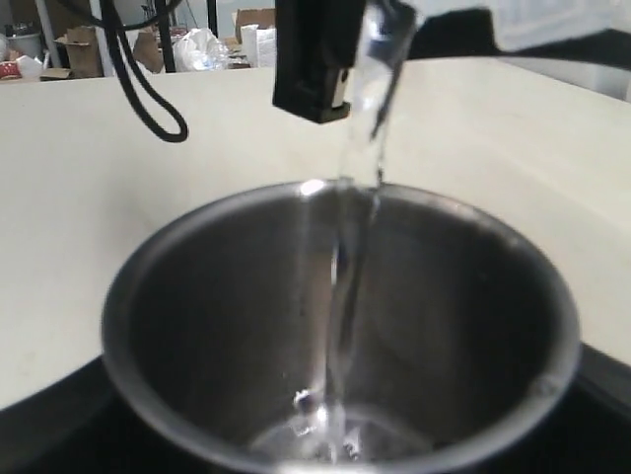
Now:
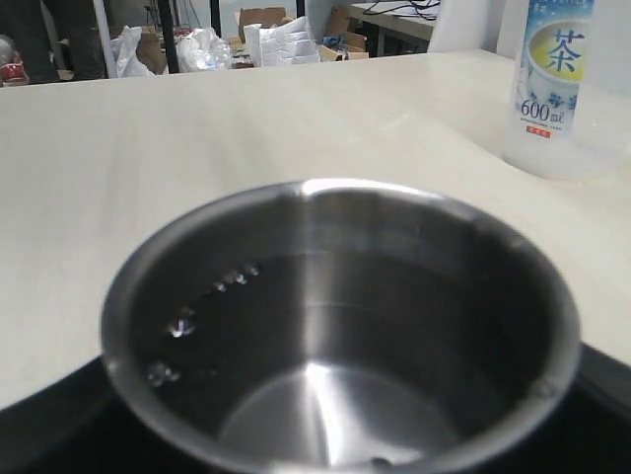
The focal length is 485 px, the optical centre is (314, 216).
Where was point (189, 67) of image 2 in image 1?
[186, 68]
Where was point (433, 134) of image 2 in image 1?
[426, 136]
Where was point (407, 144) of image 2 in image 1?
[401, 145]
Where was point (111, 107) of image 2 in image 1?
[109, 105]
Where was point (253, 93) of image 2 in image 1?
[250, 93]
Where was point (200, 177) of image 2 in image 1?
[197, 175]
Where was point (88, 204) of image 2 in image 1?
[86, 201]
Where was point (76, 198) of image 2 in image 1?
[74, 195]
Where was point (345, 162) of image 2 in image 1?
[340, 162]
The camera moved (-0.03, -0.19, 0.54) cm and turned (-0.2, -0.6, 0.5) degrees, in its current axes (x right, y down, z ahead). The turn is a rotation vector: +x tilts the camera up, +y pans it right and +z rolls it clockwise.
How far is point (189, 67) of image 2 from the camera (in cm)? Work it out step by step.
In image 1: (186, 68)
Lens distortion: small
Corrected for the turn = (186, 68) rotated by (0.2, 0.6, -0.5) degrees = (190, 68)
Disparity in x = 190 − 189 = 1 px, too small to triangulate
Estimated depth ≈ 280.8 cm
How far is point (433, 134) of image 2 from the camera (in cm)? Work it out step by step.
In image 1: (426, 136)
Lens distortion: small
Corrected for the turn = (426, 136) rotated by (0.2, 0.6, -0.5) degrees = (431, 133)
Disparity in x = 431 − 433 = -2 px, too small to triangulate
Estimated depth ≈ 36.5 cm
